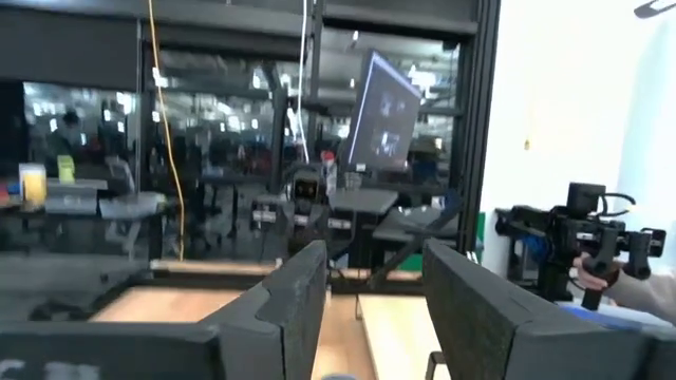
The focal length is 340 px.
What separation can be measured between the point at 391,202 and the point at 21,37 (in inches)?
116.19

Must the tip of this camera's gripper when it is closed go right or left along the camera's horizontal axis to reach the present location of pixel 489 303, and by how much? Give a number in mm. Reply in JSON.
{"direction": "right", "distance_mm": 19}

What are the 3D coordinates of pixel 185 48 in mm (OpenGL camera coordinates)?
(-1236, 1152, -2694)

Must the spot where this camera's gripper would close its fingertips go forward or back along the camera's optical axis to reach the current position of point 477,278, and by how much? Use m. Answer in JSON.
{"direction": "back", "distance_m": 0.032}

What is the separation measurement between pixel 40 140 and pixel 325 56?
7.691 feet

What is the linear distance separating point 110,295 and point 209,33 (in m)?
2.46

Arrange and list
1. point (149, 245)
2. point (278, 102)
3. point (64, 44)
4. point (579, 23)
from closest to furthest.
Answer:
point (278, 102) → point (149, 245) → point (64, 44) → point (579, 23)

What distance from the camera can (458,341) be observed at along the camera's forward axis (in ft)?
0.26

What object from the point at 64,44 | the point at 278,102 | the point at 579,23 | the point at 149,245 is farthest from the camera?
the point at 579,23

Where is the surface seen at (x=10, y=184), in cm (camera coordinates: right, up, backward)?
(-188.3, 5.1, -192.6)

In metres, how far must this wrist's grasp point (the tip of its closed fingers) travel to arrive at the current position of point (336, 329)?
0.55

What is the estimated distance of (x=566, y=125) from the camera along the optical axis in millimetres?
2812

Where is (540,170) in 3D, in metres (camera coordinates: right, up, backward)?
(1.691, 0.193, -2.886)

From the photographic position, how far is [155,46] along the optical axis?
2.61 m

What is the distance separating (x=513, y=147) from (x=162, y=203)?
2.68 m

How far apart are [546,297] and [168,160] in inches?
112.88

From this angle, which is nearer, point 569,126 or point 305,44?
point 305,44

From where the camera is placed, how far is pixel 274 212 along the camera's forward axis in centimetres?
59.5

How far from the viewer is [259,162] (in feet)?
9.88

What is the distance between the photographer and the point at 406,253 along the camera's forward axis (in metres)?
0.78

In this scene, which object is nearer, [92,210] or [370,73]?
[370,73]

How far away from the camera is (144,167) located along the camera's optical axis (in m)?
2.80

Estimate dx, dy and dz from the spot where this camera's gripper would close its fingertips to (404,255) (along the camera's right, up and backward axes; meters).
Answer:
(0.133, -0.124, -0.669)

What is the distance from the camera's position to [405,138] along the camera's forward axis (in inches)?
55.11

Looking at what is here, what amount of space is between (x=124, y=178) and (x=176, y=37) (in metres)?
1.22

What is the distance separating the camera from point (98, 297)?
24.36 inches
